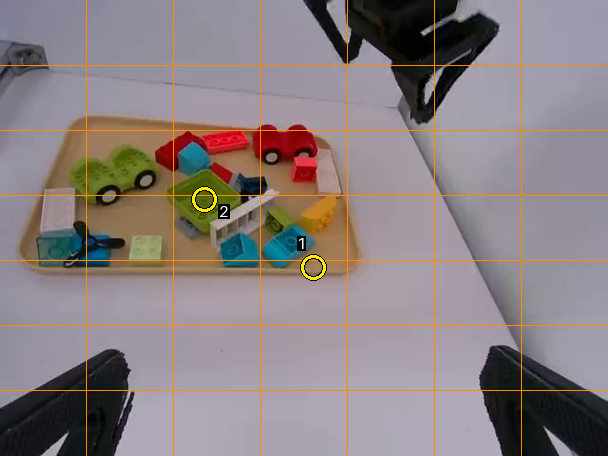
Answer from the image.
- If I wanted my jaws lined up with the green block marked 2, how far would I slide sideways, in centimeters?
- 12.5cm left
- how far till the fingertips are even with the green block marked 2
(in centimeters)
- 35.5cm
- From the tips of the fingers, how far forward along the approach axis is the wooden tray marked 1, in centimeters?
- 32.1cm
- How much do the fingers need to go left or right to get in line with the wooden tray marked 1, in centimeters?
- 0.8cm right
